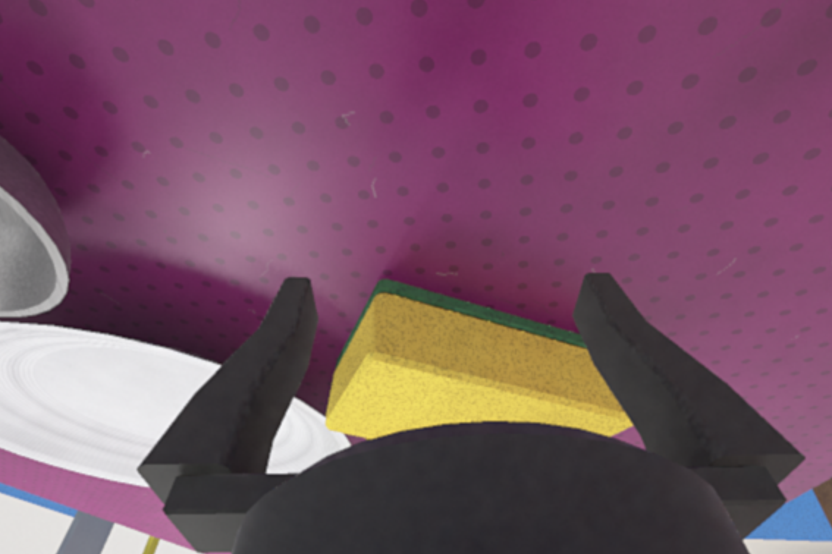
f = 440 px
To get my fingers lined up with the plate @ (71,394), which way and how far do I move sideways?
left by 21.0 centimetres

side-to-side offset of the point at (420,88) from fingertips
left by 0.6 centimetres

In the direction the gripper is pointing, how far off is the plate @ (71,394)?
~7.5 centimetres

